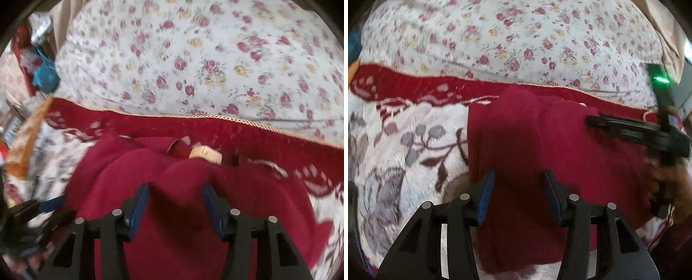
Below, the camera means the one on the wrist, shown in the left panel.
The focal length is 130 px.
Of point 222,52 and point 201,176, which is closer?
point 201,176

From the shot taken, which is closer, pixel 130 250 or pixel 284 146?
pixel 130 250

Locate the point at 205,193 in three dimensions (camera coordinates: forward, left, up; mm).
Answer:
(110, -28, -35)

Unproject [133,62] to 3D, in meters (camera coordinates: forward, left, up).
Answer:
(0.258, 0.097, 0.219)

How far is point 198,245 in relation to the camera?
0.096 m

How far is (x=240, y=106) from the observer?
219 millimetres

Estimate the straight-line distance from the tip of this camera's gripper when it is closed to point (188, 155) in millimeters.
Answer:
73

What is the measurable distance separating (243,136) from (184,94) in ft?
0.471

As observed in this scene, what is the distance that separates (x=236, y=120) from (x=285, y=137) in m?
0.111

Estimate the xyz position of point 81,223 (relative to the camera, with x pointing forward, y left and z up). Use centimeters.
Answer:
(5.8, 5.7, -4.4)

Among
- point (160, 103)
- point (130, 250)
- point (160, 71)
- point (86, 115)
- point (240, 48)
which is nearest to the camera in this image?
point (130, 250)

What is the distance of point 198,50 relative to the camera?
19.7 cm

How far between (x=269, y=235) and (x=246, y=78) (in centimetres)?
24.0

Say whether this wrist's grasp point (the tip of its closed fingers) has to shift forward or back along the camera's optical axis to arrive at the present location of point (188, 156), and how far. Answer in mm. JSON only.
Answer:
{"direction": "forward", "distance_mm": 61}

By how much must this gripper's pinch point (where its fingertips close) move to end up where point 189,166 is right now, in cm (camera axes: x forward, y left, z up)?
(0.6, -1.6, 2.2)

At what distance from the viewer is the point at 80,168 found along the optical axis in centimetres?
18.4

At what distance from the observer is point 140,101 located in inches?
12.04

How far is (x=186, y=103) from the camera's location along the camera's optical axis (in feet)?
0.868

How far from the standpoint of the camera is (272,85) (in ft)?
0.552

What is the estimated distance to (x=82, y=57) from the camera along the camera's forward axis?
0.322 m

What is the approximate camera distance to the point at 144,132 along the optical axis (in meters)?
0.271

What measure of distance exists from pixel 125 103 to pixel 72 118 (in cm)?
24.5

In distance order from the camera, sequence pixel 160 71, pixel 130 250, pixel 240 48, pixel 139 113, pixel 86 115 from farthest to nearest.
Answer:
pixel 86 115, pixel 139 113, pixel 160 71, pixel 240 48, pixel 130 250

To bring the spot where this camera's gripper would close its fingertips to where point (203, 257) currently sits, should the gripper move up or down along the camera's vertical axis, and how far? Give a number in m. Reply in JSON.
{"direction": "down", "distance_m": 0.057}

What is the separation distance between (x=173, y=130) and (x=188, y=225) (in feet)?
0.617

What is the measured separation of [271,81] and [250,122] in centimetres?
9.7

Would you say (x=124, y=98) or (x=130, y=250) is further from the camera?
(x=124, y=98)
